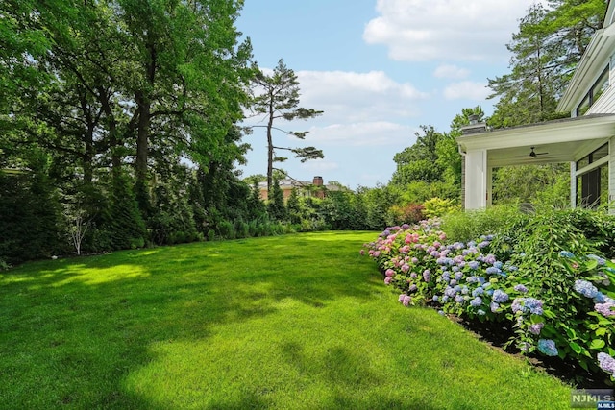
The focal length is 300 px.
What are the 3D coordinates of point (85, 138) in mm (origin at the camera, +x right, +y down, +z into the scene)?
(-8655, -2580, 11688)

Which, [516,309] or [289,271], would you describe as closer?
[516,309]

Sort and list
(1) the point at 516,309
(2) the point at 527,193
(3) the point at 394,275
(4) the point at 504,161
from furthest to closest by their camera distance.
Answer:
(2) the point at 527,193 > (4) the point at 504,161 > (3) the point at 394,275 > (1) the point at 516,309

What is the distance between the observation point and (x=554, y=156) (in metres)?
9.23

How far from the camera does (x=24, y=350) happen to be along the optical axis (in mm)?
2744

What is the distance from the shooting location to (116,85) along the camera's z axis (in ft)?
35.9

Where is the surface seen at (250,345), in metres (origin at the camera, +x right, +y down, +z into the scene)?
(-0.54, 1.32, 2.83)

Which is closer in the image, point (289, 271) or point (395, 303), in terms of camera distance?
point (395, 303)

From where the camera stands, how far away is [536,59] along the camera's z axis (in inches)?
700

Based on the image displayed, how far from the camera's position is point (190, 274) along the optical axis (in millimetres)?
5602

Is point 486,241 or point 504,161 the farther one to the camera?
point 504,161

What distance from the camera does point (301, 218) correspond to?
57.2ft

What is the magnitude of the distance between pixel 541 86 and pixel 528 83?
2.64 ft

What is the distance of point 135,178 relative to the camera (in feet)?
33.4

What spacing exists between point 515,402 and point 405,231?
144 inches

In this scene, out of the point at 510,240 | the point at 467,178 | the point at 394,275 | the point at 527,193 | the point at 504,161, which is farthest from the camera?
the point at 527,193

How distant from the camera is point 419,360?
2.60m

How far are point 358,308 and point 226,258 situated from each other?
4195mm

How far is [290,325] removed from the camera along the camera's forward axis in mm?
3264

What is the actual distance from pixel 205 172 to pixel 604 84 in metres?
13.3

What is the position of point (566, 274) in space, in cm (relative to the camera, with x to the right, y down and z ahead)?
(217, 58, 252)

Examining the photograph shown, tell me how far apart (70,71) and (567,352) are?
14034 mm

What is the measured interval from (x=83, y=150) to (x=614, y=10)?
17.0 m
